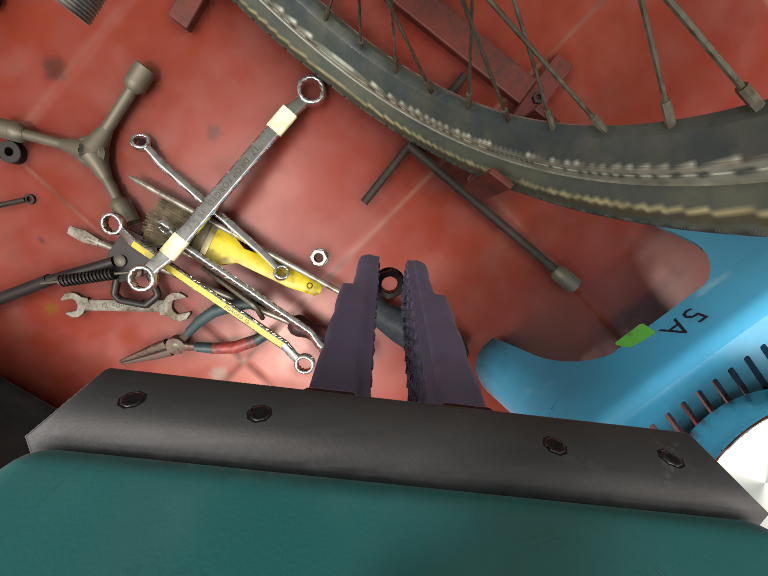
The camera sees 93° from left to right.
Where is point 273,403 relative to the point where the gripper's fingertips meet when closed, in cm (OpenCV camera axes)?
(-2.6, 2.9, -13.5)

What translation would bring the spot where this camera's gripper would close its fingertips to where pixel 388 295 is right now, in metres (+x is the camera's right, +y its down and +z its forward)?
(-0.001, 0.010, -0.002)

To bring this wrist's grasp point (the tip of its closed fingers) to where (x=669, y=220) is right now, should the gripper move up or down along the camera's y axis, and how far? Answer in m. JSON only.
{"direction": "up", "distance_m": 0.028}

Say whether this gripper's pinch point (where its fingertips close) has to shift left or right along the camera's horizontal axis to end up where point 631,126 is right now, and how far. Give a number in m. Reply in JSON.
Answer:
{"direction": "right", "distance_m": 0.120}

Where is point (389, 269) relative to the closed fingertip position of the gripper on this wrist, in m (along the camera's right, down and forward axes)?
(-0.001, -0.005, 0.002)

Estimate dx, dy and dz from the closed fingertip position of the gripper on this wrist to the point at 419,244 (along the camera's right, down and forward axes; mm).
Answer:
(32, -38, 156)

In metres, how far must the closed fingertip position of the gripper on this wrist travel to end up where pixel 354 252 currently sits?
0.162

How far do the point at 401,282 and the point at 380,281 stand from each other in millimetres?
12

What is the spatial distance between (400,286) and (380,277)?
0.012 meters

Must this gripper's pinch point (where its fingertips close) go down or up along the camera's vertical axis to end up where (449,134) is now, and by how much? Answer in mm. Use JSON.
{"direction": "up", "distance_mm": 112}

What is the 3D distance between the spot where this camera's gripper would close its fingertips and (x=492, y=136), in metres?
0.128

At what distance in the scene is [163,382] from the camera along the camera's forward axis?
0.074m

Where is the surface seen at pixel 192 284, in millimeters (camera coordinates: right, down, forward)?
(-178, -3, 335)

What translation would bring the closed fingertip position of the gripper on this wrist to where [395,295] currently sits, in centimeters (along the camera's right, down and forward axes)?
(0.3, 1.0, -0.2)

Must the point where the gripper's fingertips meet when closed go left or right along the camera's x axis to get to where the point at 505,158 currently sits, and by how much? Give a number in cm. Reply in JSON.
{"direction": "right", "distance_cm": 8.2}

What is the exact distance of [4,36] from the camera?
327 mm

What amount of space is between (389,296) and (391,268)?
0.017 m

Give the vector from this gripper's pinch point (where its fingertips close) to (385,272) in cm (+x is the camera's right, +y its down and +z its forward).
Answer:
(-0.3, -0.3, -0.4)

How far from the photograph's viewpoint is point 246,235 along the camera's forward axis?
34.1cm

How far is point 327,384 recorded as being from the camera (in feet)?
0.315
